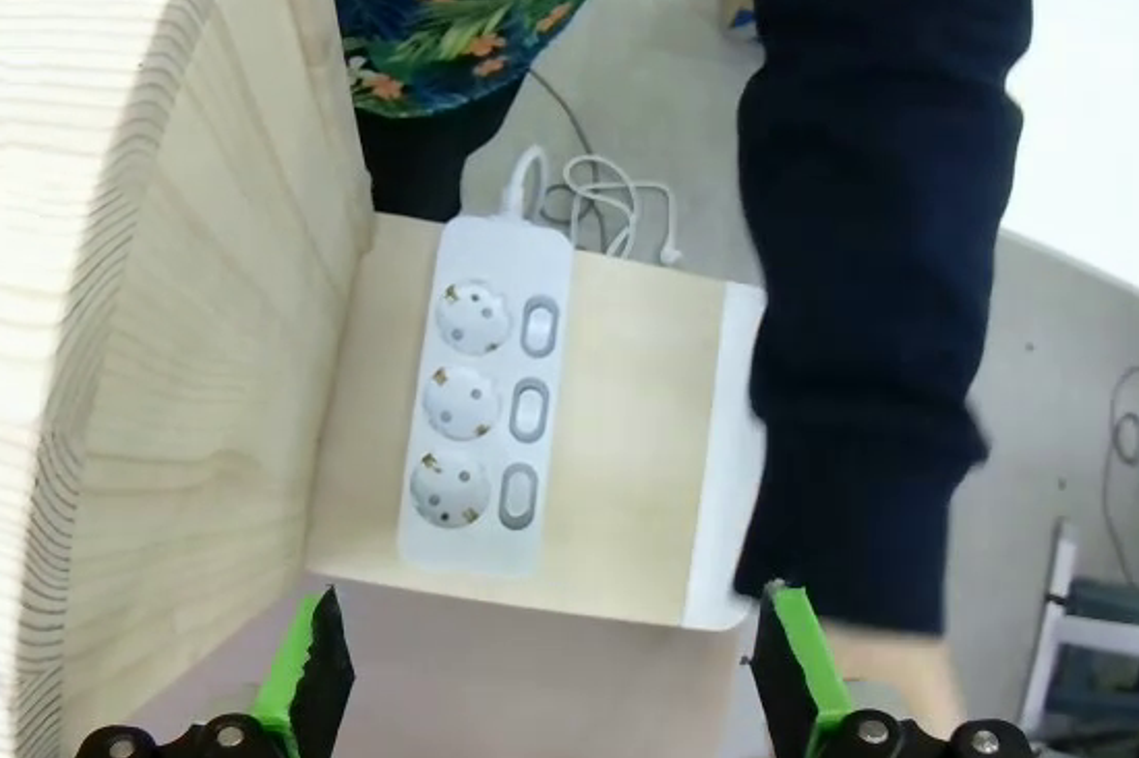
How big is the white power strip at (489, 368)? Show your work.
Actual size ≈ 17.4 cm
Opposite edges: (465, 569), (507, 220)
Apparent size = √((507 − 465)² + (569 − 220)²) = 352 px
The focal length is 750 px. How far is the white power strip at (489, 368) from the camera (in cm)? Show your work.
Distance from the camera = focal length × actual size / apparent size = 750 × 17.4 / 352 = 37.1 cm
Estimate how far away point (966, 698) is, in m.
1.389
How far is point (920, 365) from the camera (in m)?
0.229
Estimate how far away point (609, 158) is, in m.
1.411
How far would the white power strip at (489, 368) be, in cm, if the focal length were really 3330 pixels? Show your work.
Distance from the camera = focal length × actual size / apparent size = 3330 × 17.4 / 352 = 164.6 cm
